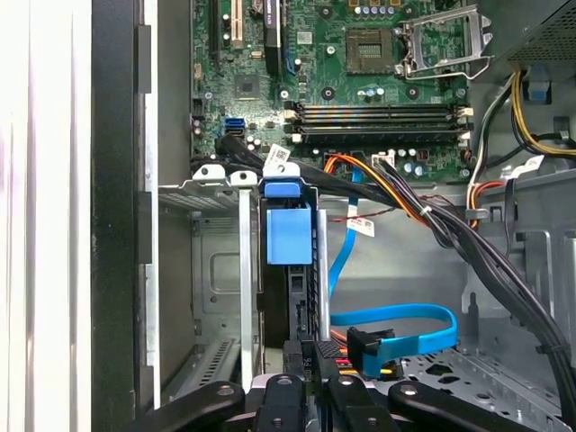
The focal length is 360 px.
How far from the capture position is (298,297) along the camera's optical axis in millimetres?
172

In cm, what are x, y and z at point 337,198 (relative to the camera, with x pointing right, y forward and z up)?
(3.9, 27.0, 1.7)

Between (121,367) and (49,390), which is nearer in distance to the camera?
(121,367)

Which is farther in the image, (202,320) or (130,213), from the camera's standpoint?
(202,320)

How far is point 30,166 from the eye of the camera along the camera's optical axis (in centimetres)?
32.8

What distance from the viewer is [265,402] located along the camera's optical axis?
0.101 metres

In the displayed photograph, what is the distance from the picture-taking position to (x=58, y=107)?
331mm

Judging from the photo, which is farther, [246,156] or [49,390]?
[49,390]

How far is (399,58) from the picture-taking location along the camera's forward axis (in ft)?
1.038

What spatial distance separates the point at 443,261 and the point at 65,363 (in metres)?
0.356

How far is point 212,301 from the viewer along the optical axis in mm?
319

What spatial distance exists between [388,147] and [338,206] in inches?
3.14

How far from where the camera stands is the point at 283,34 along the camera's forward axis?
0.852 ft

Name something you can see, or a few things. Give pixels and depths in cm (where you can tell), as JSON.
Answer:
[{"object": "blue ribbon cable", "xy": [413, 311]}, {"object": "green motherboard", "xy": [359, 72], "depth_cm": 31.5}]

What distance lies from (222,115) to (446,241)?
0.685 ft

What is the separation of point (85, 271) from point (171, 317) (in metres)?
0.133

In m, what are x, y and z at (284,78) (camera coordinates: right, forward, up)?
(-0.001, 0.315, 0.126)

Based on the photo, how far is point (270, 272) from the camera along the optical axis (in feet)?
0.564
